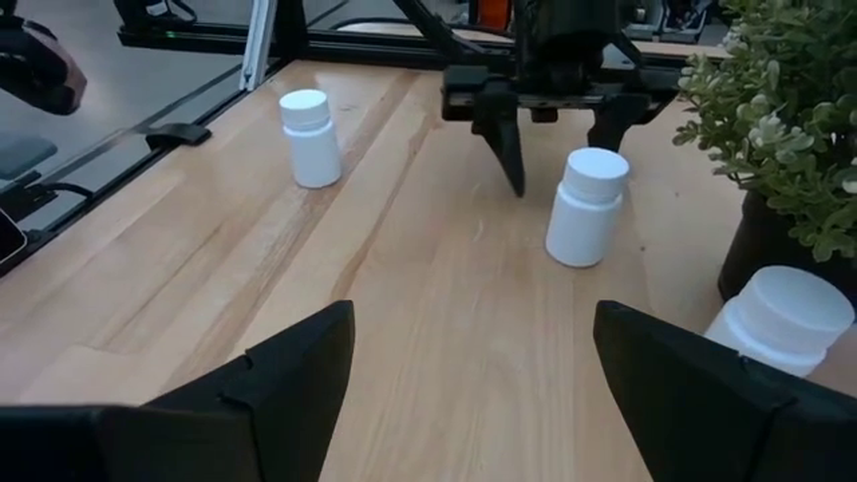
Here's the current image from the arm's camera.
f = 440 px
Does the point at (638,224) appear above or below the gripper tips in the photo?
above
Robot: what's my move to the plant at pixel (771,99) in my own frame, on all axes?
right 12.9 centimetres, up 4.9 centimetres, forward 9.1 centimetres
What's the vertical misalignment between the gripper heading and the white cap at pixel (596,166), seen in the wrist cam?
up 0.8 centimetres
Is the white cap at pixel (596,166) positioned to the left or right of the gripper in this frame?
right
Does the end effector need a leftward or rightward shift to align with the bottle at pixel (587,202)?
right
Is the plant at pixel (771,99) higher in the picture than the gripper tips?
yes
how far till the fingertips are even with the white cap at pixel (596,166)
16.1 centimetres
